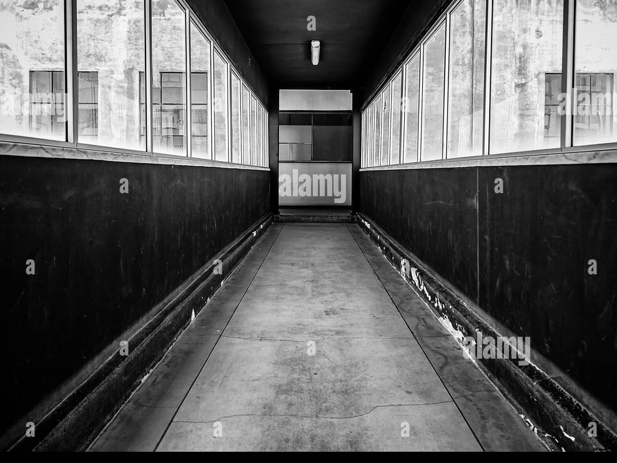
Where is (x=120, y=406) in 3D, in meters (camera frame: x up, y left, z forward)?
(-0.84, 0.91, 2.32)

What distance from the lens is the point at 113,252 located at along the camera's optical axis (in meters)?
2.40

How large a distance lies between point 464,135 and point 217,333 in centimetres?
245

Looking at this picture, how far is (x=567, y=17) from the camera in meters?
1.92

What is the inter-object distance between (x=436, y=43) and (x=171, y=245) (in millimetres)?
3333

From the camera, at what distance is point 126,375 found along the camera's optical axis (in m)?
2.43

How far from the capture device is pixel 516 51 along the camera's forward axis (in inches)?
118

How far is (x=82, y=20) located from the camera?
2066mm

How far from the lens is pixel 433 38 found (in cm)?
482

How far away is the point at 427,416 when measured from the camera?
7.34 feet

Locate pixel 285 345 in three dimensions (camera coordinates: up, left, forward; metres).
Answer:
(-0.76, 0.15, 3.19)

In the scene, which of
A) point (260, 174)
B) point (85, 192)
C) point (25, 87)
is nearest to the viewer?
point (25, 87)

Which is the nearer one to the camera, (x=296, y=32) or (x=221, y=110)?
(x=221, y=110)

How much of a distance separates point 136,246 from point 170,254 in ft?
2.23

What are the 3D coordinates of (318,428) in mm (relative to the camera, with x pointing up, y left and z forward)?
(-872, -43, 2124)

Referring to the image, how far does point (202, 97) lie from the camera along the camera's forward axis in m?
4.73

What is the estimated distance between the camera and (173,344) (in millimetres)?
3225

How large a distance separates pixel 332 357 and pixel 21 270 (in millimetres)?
1888

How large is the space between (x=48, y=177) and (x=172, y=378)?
1387 millimetres

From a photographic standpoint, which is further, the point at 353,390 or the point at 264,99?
the point at 264,99

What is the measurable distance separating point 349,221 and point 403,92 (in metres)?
5.39

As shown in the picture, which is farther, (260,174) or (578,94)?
(260,174)

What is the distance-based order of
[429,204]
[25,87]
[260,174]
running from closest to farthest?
1. [25,87]
2. [429,204]
3. [260,174]
